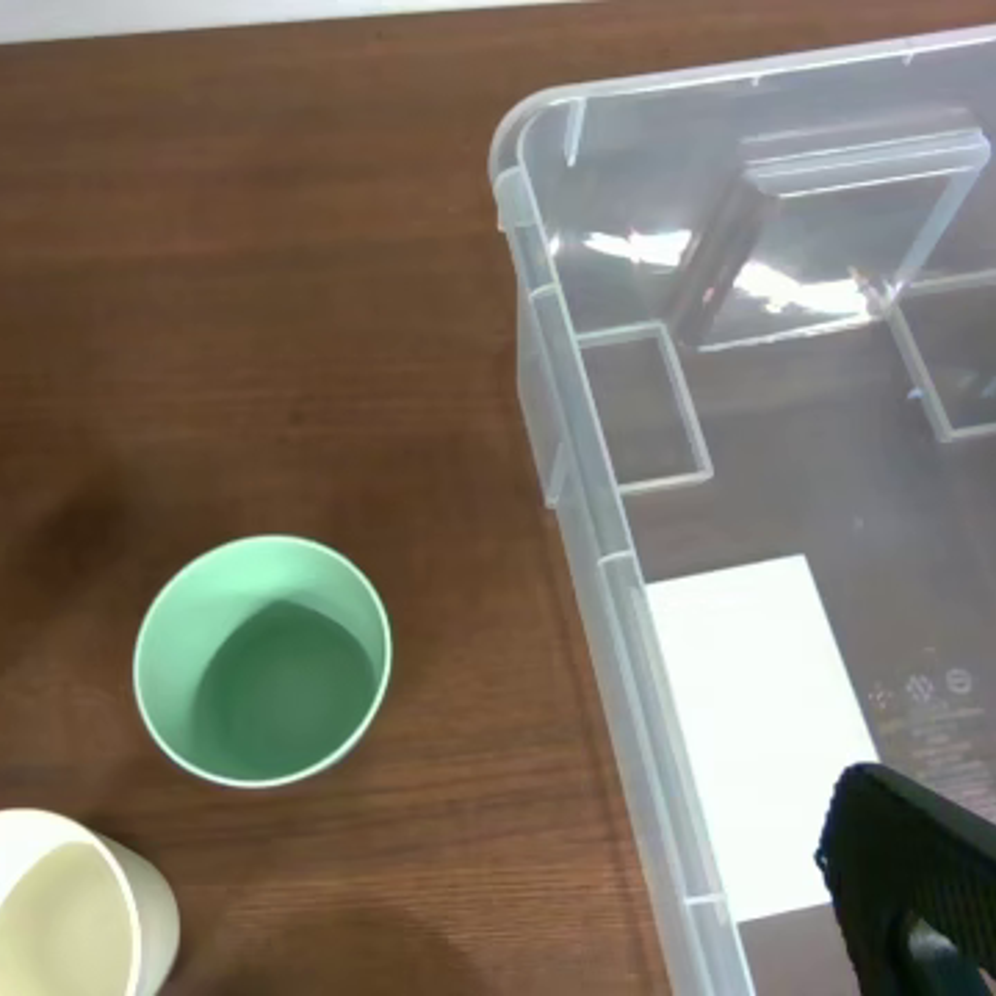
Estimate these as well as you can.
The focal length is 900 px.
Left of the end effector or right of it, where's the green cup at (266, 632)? Left
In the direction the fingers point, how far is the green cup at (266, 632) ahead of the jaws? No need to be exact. 22 centimeters
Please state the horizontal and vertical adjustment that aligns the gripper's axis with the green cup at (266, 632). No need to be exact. Left: 5 centimeters, then down: 13 centimeters
